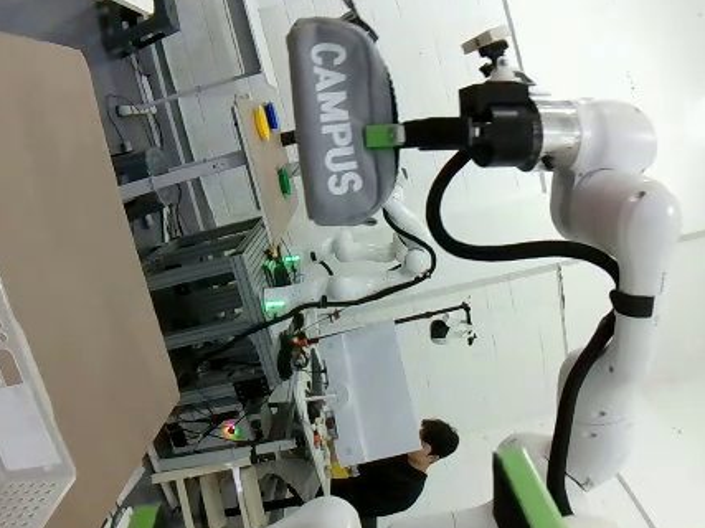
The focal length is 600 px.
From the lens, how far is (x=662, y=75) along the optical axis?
3790 millimetres

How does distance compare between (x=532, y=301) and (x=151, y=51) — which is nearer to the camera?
(x=151, y=51)

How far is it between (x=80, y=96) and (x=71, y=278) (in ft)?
0.951

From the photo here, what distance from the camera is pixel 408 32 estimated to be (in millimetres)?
3691

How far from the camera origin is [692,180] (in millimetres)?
4009

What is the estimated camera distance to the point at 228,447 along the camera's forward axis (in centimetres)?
342.8

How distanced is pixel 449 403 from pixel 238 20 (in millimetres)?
3080

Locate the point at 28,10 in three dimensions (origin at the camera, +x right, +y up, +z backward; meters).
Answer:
(-1.348, 1.124, -2.151)

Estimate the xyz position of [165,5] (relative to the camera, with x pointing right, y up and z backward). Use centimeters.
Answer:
(-101.2, 147.4, -304.9)

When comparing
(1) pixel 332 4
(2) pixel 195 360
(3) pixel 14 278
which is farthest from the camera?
(1) pixel 332 4

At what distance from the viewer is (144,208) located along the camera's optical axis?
292.2 cm

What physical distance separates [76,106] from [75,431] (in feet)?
1.521

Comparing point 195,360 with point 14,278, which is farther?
point 195,360

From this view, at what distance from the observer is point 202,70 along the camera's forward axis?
3654 millimetres

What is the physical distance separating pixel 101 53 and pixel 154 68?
59.3cm

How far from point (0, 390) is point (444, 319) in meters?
3.875

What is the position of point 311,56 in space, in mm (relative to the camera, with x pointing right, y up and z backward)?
(-38, 204, -563)

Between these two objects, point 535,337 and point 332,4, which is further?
point 535,337

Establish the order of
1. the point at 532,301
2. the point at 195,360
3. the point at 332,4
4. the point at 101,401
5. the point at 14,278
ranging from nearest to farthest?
the point at 14,278 < the point at 101,401 < the point at 195,360 < the point at 332,4 < the point at 532,301

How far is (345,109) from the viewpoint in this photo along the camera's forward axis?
23.11 inches

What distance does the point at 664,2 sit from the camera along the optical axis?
3.639 meters

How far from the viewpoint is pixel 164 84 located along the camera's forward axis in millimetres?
3601

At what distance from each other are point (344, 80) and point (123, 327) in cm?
49.8
